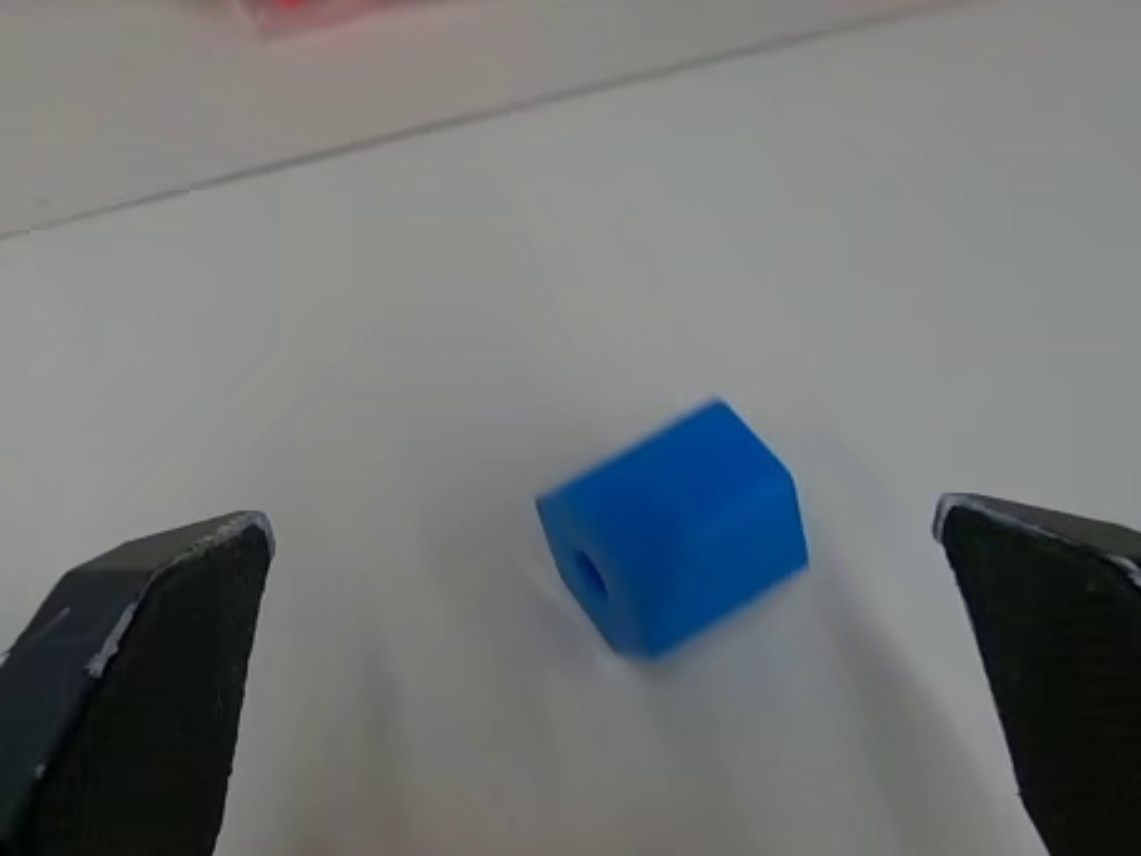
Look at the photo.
How wide does the hand have to open to take the blue block?
A: 2.5 inches
B: 7.1 inches
C: 1.4 inches
D: 4.2 inches
C
How far is the blue block from me, looking through this camera?
A: 10.8 inches
B: 5.3 inches
B
